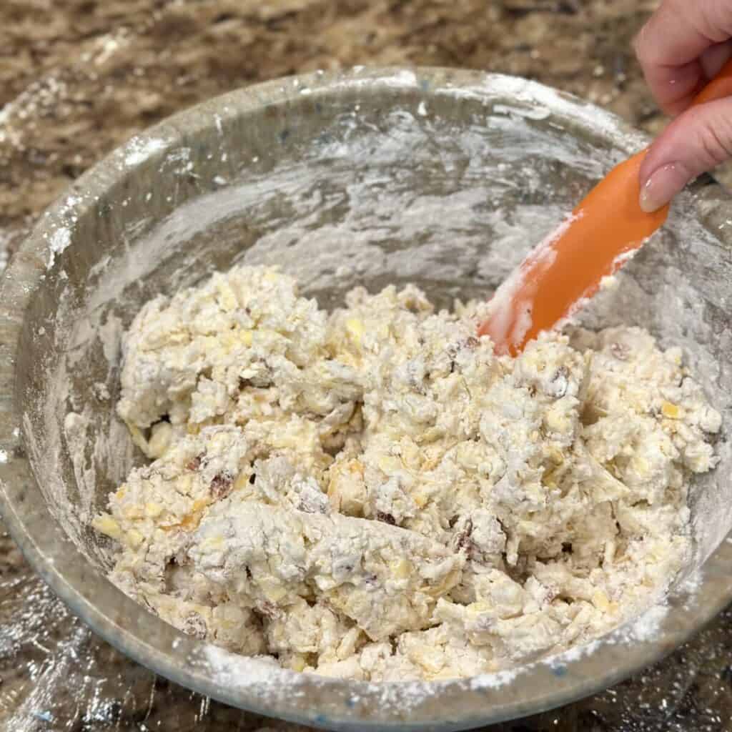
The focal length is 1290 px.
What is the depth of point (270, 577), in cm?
45.8
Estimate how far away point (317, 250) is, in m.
0.587
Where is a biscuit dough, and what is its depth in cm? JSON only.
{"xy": [397, 477], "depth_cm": 48.6}
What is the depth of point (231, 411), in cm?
52.1
